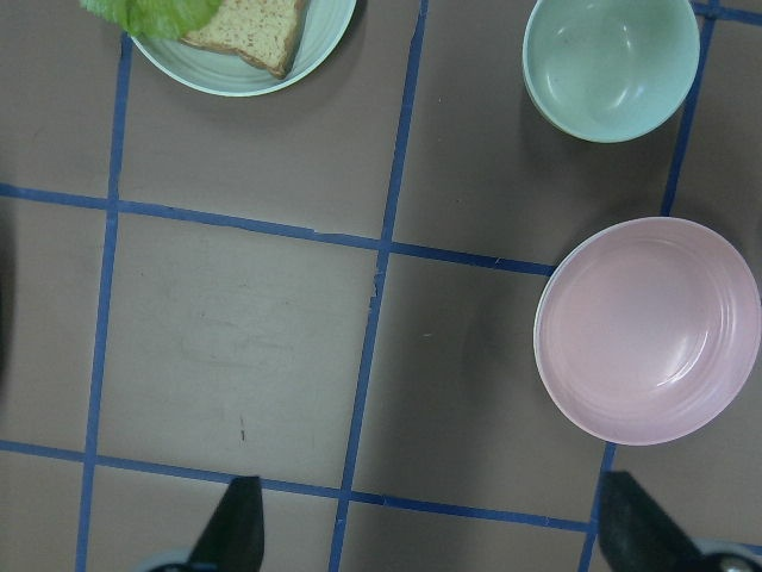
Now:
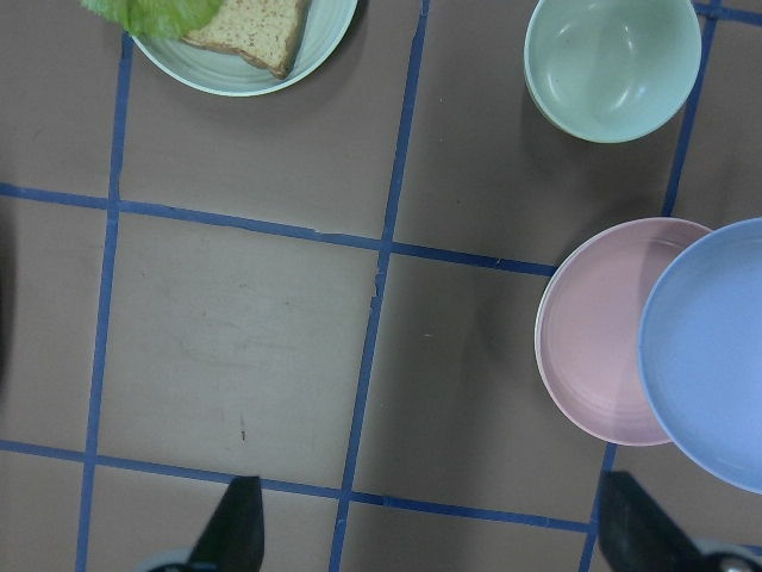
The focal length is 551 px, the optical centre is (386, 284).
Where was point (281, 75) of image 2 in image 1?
[280, 75]
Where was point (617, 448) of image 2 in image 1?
[616, 448]
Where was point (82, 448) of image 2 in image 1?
[82, 448]
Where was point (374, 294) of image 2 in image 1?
[373, 294]
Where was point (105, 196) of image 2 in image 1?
[104, 196]
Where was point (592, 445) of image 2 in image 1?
[591, 444]
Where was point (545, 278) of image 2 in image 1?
[544, 277]
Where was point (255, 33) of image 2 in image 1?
[254, 34]
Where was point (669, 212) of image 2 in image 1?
[668, 212]
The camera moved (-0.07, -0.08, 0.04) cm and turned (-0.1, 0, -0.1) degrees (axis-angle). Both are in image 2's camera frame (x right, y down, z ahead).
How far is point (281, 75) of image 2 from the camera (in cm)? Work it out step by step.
Same point in image 1: (280, 75)
Lens distortion: small
Corrected for the turn = (280, 75) rotated by (0.1, 0, 0.1) degrees = (280, 74)
Parallax in x = 280 - 281 = -1 px, too small to triangulate
Depth ≈ 45.3 cm
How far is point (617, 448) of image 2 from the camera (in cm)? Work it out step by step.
Same point in image 1: (616, 448)
Lens distortion: small
Corrected for the turn = (616, 448) rotated by (0.1, 0, 0.1) degrees = (616, 447)
Parallax in x = 616 - 617 = -1 px, too small to triangulate
Depth ≈ 52.0 cm
